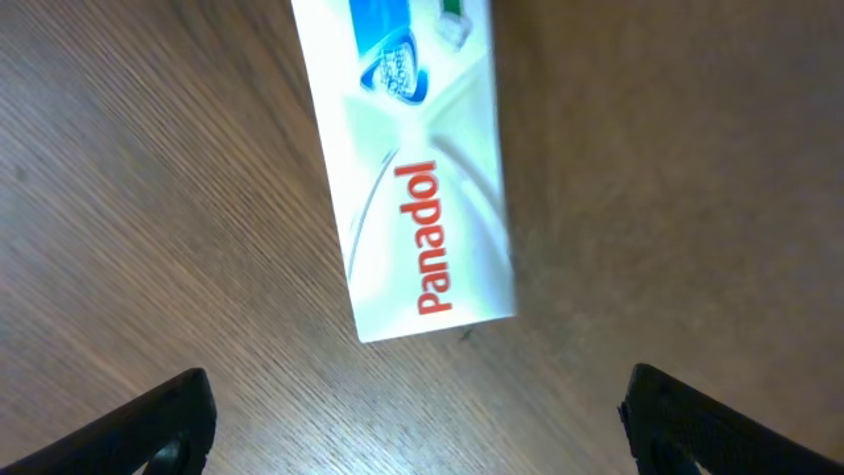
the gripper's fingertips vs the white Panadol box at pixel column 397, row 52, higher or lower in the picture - lower
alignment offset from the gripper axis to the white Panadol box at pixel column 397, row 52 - 0.6 cm left / 6.7 cm up
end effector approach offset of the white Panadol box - 4.8 cm
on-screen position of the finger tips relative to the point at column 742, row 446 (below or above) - above
